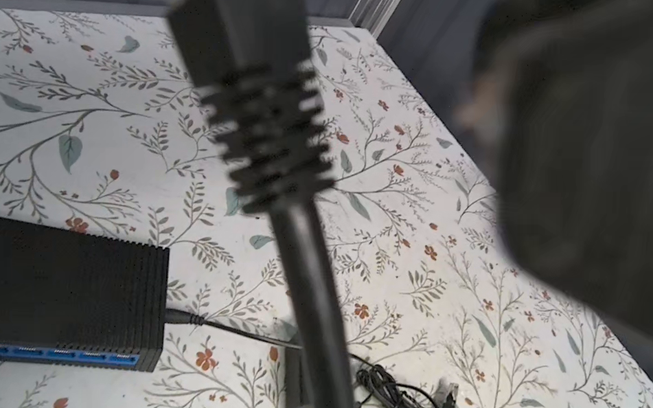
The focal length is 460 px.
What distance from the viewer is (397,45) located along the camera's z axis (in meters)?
0.742

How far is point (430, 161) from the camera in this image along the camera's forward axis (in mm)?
581

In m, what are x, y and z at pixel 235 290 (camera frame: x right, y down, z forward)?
(-0.064, 0.059, 0.329)

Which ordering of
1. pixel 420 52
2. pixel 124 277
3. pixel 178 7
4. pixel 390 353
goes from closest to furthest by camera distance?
pixel 178 7, pixel 124 277, pixel 390 353, pixel 420 52

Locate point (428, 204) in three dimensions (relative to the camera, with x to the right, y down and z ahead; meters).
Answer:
(0.116, 0.002, 0.523)

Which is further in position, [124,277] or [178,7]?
[124,277]

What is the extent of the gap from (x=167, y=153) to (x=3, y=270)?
0.520ft

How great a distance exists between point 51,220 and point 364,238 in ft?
0.821

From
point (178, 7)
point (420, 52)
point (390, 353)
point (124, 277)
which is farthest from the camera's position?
point (420, 52)

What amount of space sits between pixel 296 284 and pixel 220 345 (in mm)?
259

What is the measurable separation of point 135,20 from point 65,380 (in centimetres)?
32.3

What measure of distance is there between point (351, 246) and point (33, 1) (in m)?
0.338

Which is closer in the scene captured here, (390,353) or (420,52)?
(390,353)

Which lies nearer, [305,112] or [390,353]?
[305,112]

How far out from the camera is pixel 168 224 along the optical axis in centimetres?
33.5

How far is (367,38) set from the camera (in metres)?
0.695

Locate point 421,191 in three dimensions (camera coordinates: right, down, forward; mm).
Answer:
(111, -11, 532)

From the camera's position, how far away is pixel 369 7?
2.430ft

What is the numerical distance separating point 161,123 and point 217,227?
99 millimetres

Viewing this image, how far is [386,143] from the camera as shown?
555mm

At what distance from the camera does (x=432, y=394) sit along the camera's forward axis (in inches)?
14.20

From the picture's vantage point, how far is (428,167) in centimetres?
57.0

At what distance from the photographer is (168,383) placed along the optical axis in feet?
0.881
